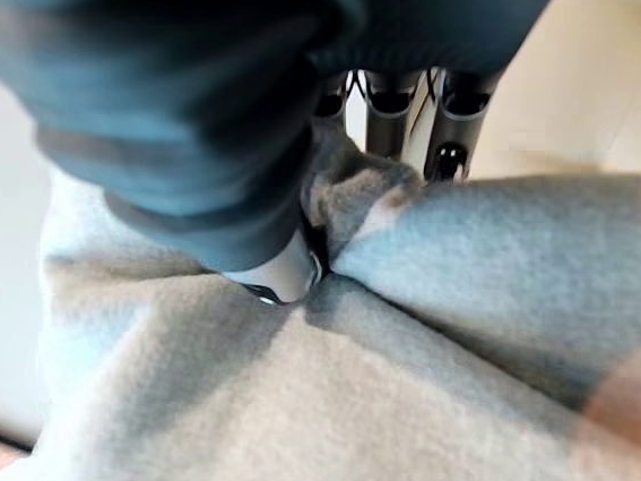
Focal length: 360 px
farther one between the spot at (430, 198) and the spot at (141, 10):
the spot at (430, 198)
range to the spot at (461, 434):
0.090m
the spot at (247, 273) range from camera:
0.086m
the spot at (130, 381) distance from lens:
0.097m
camera range to the spot at (224, 376):
0.099m
camera-to-spot at (451, 170) distance:
0.134m
